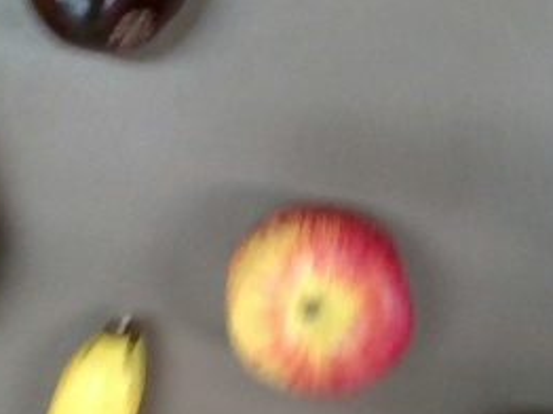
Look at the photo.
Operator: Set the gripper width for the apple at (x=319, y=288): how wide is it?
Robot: Roughly 6.7 cm.
